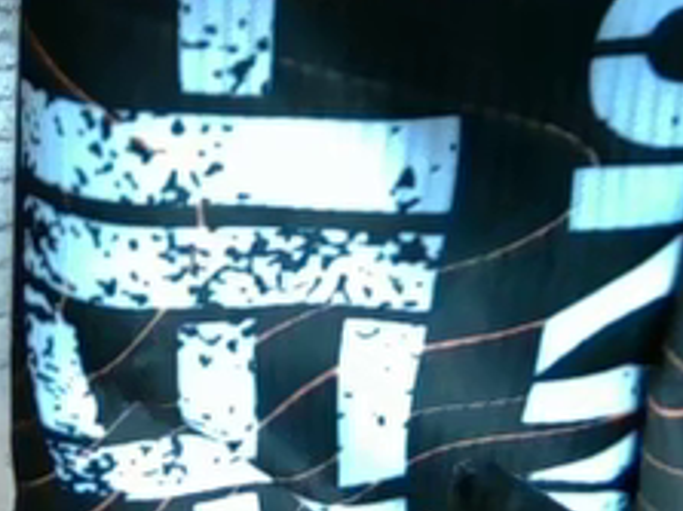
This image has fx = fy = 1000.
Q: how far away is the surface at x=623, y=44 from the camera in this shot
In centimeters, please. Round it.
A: 11 centimeters
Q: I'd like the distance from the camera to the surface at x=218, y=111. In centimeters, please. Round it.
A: 11 centimeters
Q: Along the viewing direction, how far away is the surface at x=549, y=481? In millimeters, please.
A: 142 millimeters
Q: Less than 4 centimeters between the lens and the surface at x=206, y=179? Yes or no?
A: no
